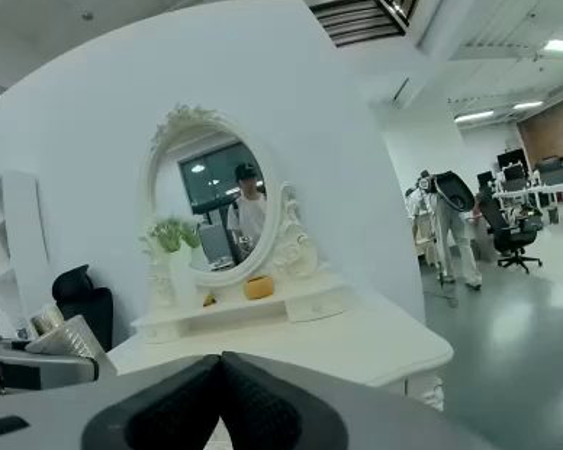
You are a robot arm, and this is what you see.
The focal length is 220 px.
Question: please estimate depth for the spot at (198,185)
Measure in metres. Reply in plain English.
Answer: In this image, the depth of the spot at (198,185) is roughly 0.807 metres.

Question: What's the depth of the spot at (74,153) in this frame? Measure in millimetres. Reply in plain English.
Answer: The camera sees the spot at (74,153) at a depth of 838 millimetres.

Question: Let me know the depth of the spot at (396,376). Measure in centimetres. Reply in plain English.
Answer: The distance between the lens and the spot at (396,376) is 30.9 centimetres.

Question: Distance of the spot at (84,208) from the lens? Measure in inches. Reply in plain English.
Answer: Measured from the camera, the spot at (84,208) is 32.7 inches away.

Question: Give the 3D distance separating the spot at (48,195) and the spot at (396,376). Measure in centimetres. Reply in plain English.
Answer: A string stretched from the spot at (48,195) to the spot at (396,376) would measure 172.2 centimetres.

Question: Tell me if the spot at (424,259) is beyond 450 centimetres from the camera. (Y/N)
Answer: N

